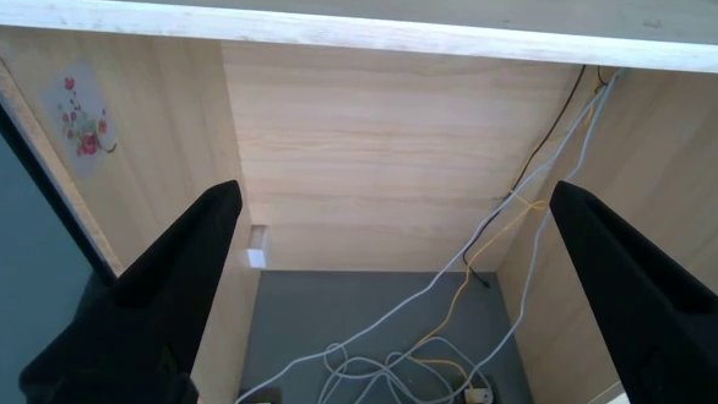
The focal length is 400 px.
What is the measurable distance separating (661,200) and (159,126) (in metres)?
0.808

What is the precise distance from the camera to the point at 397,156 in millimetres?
979

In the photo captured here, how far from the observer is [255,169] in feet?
3.233

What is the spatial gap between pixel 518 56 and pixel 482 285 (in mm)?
1145

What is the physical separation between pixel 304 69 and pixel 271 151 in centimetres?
22.2

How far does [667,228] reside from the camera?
0.690 meters

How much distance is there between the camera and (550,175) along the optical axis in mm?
1019

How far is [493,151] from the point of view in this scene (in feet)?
3.215

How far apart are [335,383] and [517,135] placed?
78.2cm

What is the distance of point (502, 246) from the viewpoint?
48.46 inches

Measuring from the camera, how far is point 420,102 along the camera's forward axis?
87.9cm

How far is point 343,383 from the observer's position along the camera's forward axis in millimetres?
1080

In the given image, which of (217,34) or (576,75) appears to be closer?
(217,34)

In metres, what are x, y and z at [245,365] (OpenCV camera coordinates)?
(-0.302, 0.439, 1.095)

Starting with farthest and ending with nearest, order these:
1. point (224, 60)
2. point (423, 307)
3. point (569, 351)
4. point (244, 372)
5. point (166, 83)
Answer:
point (423, 307) → point (244, 372) → point (569, 351) → point (224, 60) → point (166, 83)

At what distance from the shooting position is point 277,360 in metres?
1.108

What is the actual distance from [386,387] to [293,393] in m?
0.245

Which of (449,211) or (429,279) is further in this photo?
(429,279)

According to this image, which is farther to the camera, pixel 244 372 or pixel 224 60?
pixel 244 372

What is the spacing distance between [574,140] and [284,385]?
0.936 m

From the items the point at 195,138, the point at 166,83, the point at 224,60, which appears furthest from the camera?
the point at 224,60

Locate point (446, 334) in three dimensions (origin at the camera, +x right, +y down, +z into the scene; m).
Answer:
(0.256, 0.389, 1.178)

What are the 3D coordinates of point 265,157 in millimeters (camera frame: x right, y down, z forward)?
(-217, -102, 962)
